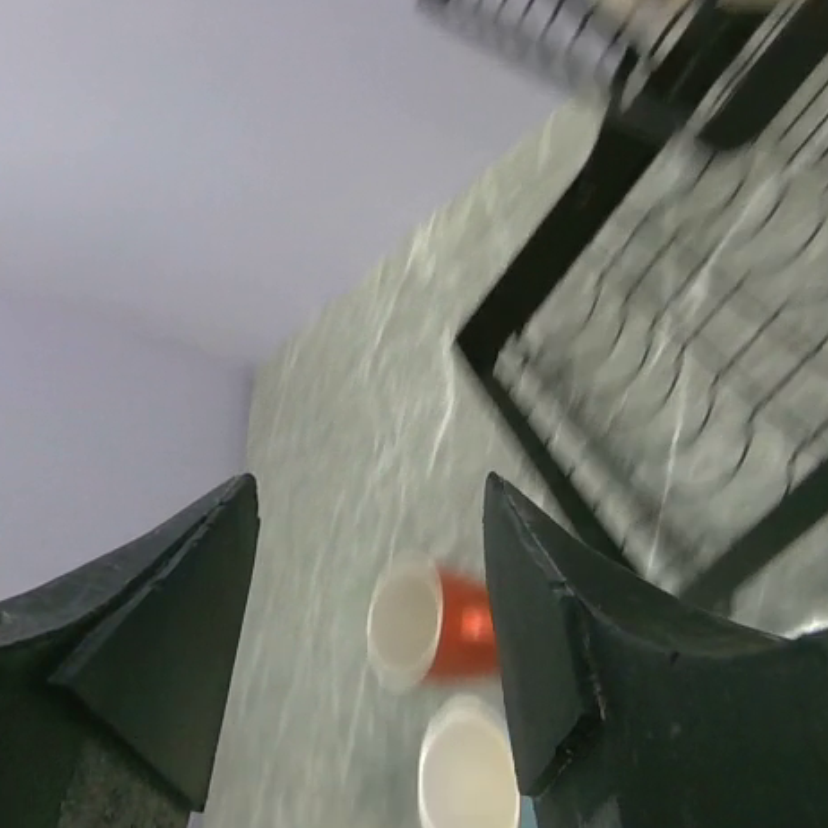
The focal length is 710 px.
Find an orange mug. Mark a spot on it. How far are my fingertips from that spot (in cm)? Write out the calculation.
Where the fingertips would meet: at (367, 492), depth ≈ 14.9 cm
Orange mug: at (404, 631), depth ≈ 50.9 cm
Ahead = object depth - fingertip depth = 50.9 - 14.9 = 36.0 cm
Right of the fingertips ≈ 1.4 cm
Down from the fingertips ≈ 14.6 cm
Total distance = sqrt(ahead^2 + right^2 + down^2) = sqrt(36.0^2 + 1.4^2 + 14.6^2) = 38.9 cm
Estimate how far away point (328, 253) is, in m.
0.895
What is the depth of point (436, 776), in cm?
40.6
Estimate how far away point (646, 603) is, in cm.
8.1
